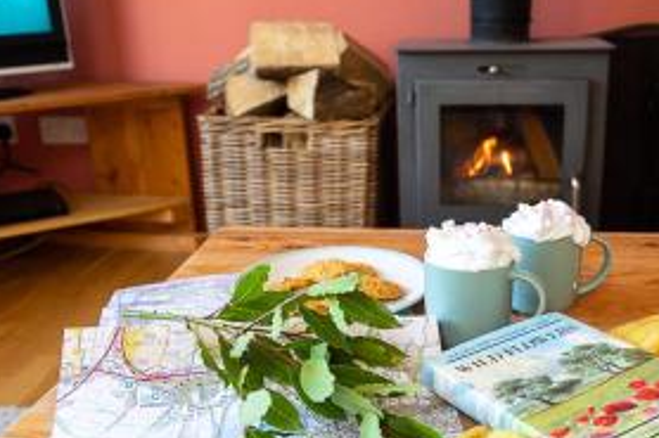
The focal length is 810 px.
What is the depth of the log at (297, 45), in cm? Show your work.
Opposite edges: (246, 48), (347, 48)
Real size ≈ 24.8 cm
Apparent size = 347 − 246 = 101 px
Depth = focal length × real size ÷ apparent size = 810 × 24.8 ÷ 101 = 198.9 cm
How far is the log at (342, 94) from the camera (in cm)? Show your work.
Opposite edges: (286, 83), (381, 106)
Real size ≈ 24.4 cm
Apparent size = √((381 − 286)² + (106 − 83)²) = 98 px
Depth = focal length × real size ÷ apparent size = 810 × 24.4 ÷ 98 = 201.7 cm
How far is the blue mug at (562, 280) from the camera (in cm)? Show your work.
Opposite edges: (516, 266), (611, 266)
Real size ≈ 10.5 cm
Apparent size = 611 − 516 = 95 px
Depth = focal length × real size ÷ apparent size = 810 × 10.5 ÷ 95 = 89.5 cm
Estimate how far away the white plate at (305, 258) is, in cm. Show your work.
Opposite edges: (265, 259), (424, 294)
Real size ≈ 21.2 cm
Apparent size = √((424 − 265)² + (294 − 259)²) = 163 px
Depth = focal length × real size ÷ apparent size = 810 × 21.2 ÷ 163 = 105.3 cm
